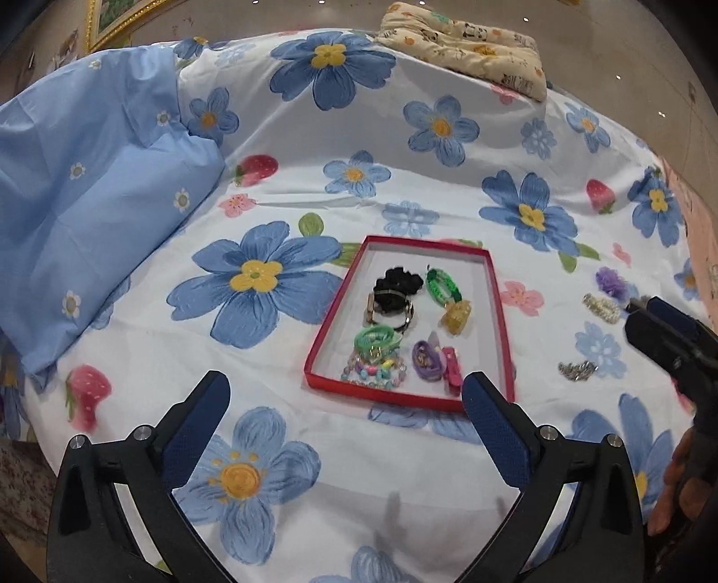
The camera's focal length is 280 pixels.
What distance is there between the spot at <533, 439> and the bed located at <404, 135>?
A) 2344 mm B) 613 mm C) 313 mm D) 1199 mm
Answer:
B
What distance is there between the spot at <141, 175> and the black scrunchie located at <400, 280>?
A) 348 mm B) 557 mm
Answer:
B
What distance is there between the red tray located at <498, 314> and the gold clasp located at <391, 312>?
A) 35 mm B) 144 mm C) 56 mm D) 90 mm
Answer:
B
What distance is there between the spot at <181, 415> and the pink clip located at <452, 366>?
A) 128 mm B) 264 mm
Answer:
B
What distance is there between the spot at <192, 281> and the spot at <454, 138>?
A) 175 mm B) 604 mm C) 325 mm
Answer:
B
What distance is there between the spot at <510, 415> and the spot at <299, 324>?
A) 150 mm B) 289 mm
Answer:
B
How far does the red tray located at <498, 314> lie from the point of view of this shot?
A) 176 mm B) 318 mm
Answer:
B
Need the closer of the black scrunchie located at <400, 280> and the bed located at <404, 135> to the camera.
A) the bed B) the black scrunchie
Answer:
B
